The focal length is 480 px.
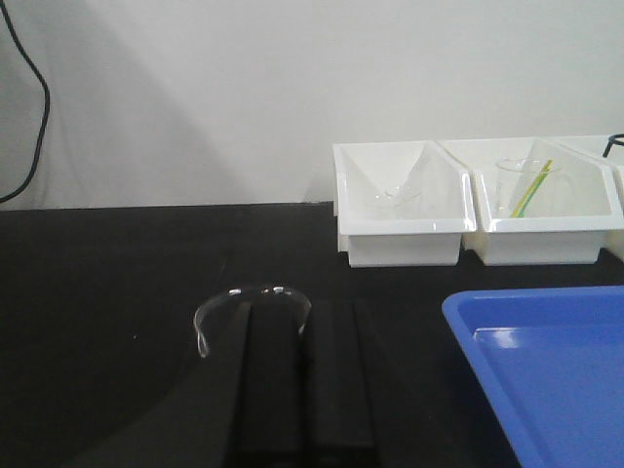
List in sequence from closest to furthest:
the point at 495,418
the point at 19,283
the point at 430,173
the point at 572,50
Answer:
the point at 495,418
the point at 19,283
the point at 430,173
the point at 572,50

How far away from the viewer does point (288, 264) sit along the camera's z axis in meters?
0.599

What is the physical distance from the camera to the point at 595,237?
54.3 cm

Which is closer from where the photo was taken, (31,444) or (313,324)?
(313,324)

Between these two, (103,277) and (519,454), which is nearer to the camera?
(519,454)

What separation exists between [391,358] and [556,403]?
0.126m

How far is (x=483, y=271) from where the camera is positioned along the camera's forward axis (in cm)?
55.6

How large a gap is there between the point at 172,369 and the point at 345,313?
1.152 ft

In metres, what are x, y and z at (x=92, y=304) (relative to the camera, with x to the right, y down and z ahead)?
(-0.221, 0.097, 0.530)

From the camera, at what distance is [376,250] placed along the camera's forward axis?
1.859 feet

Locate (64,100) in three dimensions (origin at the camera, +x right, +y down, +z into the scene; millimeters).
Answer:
(-378, -190, 799)

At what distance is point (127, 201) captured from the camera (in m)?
0.853

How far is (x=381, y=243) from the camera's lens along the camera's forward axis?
0.561 m

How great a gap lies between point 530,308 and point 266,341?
41.3 centimetres

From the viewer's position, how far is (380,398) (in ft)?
0.259

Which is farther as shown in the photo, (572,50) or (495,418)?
(572,50)

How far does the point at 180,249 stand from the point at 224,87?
0.928ft

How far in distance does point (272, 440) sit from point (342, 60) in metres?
0.741

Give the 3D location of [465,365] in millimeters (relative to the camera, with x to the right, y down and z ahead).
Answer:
(142, 124, 400)

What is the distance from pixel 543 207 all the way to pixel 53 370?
58.5 centimetres

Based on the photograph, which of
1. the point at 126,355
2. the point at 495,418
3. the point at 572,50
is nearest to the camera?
the point at 495,418

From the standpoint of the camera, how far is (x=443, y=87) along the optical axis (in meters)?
0.759

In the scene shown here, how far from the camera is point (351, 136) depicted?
2.603 feet
